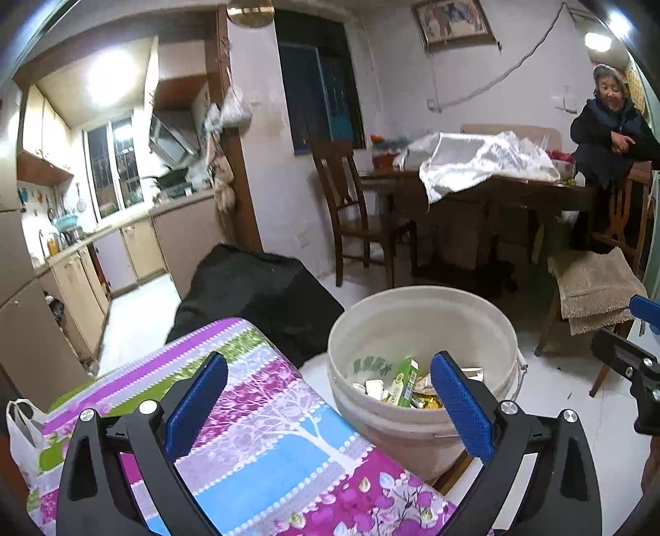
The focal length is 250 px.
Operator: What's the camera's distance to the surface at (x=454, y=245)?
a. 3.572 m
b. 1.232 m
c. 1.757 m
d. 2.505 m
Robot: b
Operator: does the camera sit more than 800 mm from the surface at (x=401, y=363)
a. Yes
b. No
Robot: b
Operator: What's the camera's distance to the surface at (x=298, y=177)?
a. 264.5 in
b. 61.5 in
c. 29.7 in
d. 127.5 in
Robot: b
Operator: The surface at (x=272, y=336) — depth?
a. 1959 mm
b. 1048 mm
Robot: b
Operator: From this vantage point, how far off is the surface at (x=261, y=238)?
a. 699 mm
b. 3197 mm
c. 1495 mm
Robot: c
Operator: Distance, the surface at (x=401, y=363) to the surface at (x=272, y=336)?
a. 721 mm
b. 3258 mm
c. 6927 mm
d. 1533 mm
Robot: a
